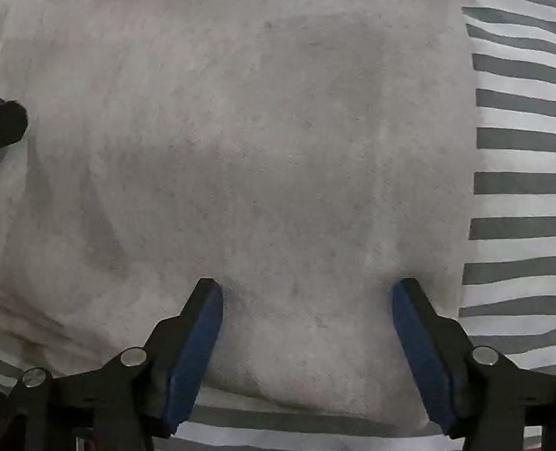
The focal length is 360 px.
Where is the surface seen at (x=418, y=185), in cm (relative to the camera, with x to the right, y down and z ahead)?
(4.3, -1.2, 10.3)

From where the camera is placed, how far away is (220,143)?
0.114m

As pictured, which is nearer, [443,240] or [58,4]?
[443,240]

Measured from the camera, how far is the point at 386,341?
0.337 ft

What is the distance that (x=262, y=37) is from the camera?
114 millimetres

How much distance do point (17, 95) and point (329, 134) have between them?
0.501 feet

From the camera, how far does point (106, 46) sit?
12.7 centimetres

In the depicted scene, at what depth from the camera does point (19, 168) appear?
12.7 centimetres

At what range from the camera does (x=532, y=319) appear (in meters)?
0.100

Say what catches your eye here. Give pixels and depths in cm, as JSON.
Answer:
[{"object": "pants", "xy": [238, 102], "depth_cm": 11.4}]

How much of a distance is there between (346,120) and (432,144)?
0.028 metres

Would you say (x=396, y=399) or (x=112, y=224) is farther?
(x=112, y=224)

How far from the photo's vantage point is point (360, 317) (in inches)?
4.15

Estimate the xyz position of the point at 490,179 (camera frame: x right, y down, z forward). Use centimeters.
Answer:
(7.3, -1.5, 10.8)

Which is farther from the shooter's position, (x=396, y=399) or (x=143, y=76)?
(x=143, y=76)

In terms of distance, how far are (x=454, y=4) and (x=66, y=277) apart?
18.2 cm

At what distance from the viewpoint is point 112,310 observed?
0.117 m
